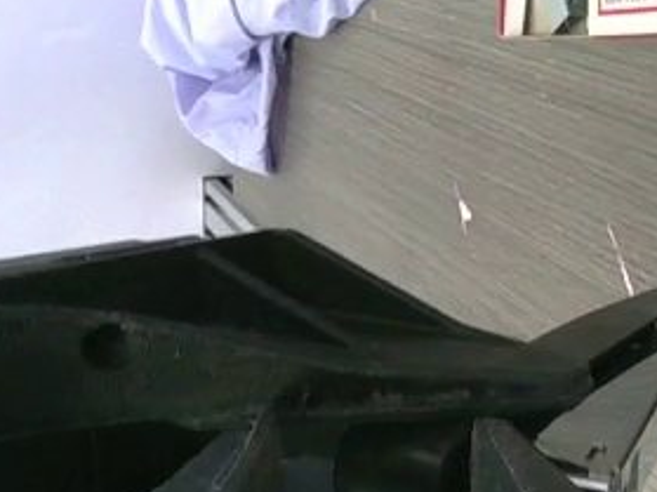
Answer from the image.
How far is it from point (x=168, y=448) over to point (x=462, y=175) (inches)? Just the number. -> 9.7
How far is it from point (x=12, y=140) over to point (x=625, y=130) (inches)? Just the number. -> 20.6
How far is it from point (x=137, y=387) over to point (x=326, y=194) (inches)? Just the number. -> 16.1
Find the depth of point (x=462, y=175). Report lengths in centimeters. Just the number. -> 40.7
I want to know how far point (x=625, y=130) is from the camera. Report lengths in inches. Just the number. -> 12.1
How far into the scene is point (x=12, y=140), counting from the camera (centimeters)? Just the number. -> 71.0
